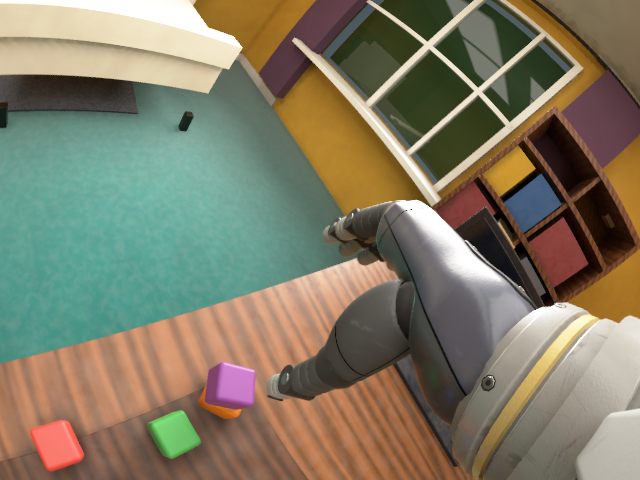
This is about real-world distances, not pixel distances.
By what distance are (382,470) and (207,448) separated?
18.41 inches

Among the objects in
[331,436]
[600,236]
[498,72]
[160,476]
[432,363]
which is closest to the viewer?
[432,363]

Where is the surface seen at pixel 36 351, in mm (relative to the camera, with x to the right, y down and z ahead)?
(-1090, 429, 675)

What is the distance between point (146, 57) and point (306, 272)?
1.734 meters

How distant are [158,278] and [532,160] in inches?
84.61

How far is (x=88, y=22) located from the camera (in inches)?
31.85

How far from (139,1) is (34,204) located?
4.844 ft

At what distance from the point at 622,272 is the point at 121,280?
313.6 cm

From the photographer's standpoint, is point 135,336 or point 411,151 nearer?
point 135,336

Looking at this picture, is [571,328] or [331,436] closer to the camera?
[571,328]

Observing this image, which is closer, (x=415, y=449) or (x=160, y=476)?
(x=160, y=476)

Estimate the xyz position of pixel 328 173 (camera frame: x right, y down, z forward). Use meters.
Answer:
(0.084, -0.654, 2.810)

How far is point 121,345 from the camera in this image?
409mm

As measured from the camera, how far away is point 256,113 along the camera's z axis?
2.824 meters

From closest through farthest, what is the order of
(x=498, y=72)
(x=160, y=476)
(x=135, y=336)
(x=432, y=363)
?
1. (x=432, y=363)
2. (x=160, y=476)
3. (x=135, y=336)
4. (x=498, y=72)

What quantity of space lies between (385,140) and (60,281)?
7.366 feet

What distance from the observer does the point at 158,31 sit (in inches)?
44.02

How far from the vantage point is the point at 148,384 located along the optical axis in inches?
15.88

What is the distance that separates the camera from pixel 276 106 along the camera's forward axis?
3.127 meters

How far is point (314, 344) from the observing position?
705 millimetres

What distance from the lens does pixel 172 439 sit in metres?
0.327

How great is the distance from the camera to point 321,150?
282.5 centimetres

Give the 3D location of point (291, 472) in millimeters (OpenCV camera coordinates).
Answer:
(-57, 466, 451)
